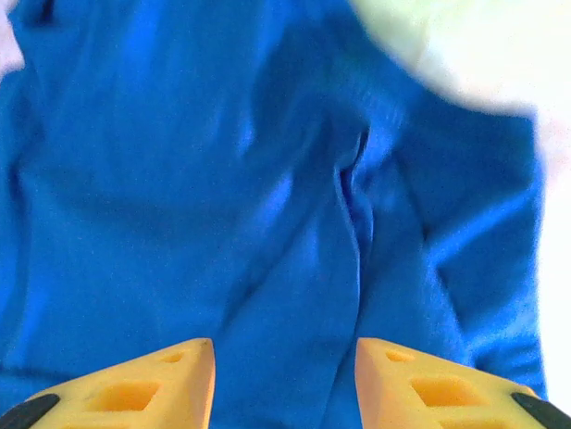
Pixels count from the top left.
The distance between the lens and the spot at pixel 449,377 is 3 inches.
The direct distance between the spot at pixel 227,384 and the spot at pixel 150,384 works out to 7 inches.
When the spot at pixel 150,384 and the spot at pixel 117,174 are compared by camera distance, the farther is the spot at pixel 117,174.
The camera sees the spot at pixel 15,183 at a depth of 13 inches.
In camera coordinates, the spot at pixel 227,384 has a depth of 9 inches.
